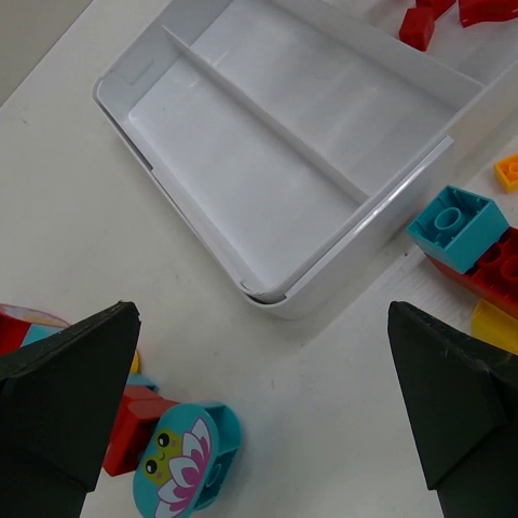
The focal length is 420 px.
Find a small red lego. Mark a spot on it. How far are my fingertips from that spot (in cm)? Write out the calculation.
Where the fingertips would meet: at (259, 311), depth ≈ 14.9 cm
Small red lego: at (418, 24), depth ≈ 26.2 cm
Ahead = object depth − fingertip depth = 26.2 − 14.9 = 11.3 cm
Right of the fingertips ≈ 9.5 cm
Down from the fingertips ≈ -16.7 cm
Total distance = √(ahead² + right² + down²) = √(11.3² + 9.5² + (-16.7)²) = 22.3 cm
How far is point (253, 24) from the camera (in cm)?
34.7
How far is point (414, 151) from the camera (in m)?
0.251
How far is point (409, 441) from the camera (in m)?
0.213
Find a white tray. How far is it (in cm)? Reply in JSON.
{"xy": [296, 132], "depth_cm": 29.0}
